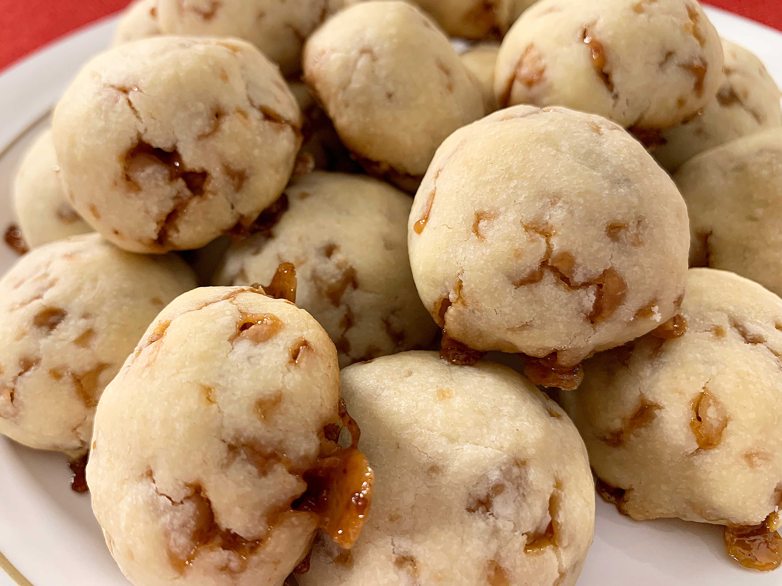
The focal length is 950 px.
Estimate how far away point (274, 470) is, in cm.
11.7
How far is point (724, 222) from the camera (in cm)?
15.7
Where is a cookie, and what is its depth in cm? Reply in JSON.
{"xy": [546, 236], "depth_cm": 12.6}
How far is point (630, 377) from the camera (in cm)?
14.0
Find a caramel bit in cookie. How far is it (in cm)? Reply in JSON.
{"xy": [340, 487], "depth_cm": 12.0}
